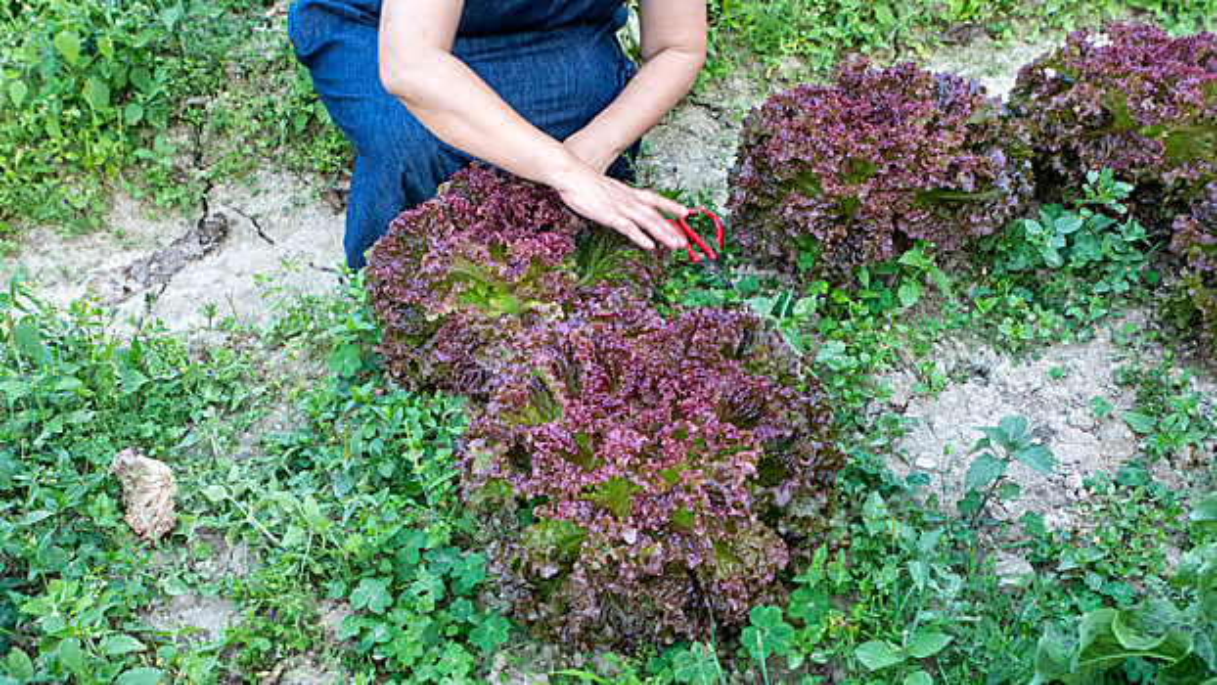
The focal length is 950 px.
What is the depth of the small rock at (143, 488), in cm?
300.6
